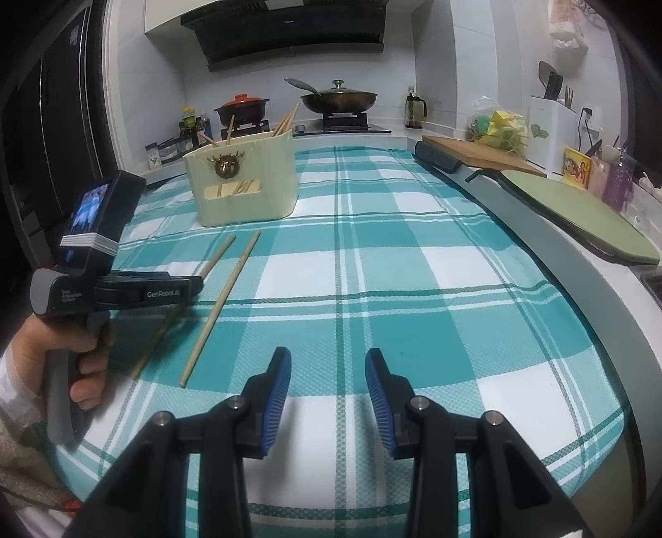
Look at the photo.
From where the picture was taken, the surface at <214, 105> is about 103.2 centimeters away.
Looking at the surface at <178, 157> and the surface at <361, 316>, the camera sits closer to the surface at <361, 316>.
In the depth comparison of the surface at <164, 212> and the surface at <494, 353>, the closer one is the surface at <494, 353>.
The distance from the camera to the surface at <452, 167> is 42.8 centimeters.
